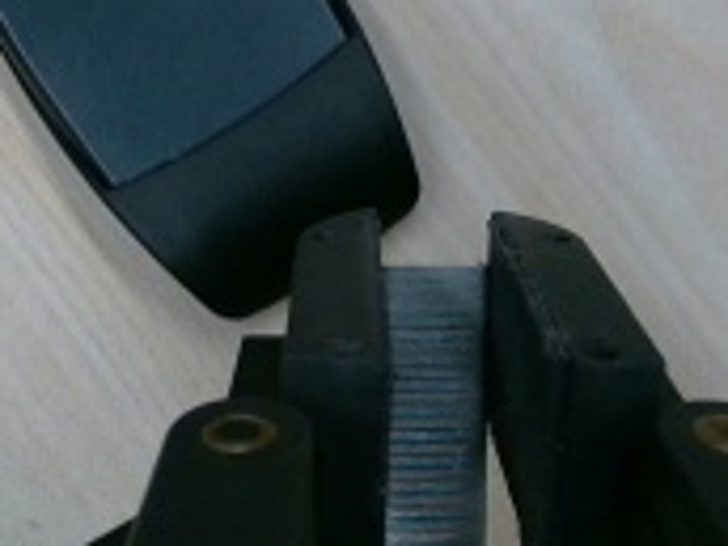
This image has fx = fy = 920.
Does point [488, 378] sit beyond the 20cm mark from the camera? no
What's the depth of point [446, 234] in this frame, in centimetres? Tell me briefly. The camera sees point [446, 234] at a depth of 15cm.
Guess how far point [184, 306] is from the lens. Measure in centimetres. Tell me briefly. The distance between the lens and point [184, 306] is 15cm.
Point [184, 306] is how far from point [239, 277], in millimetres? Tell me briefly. The straight-line distance between point [239, 277] and point [184, 306] is 14mm.
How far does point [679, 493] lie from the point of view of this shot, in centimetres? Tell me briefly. The distance from the camera to point [679, 493] is 7cm.
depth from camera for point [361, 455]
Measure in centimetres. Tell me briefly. In camera coordinates, point [361, 455] has a depth of 8cm.
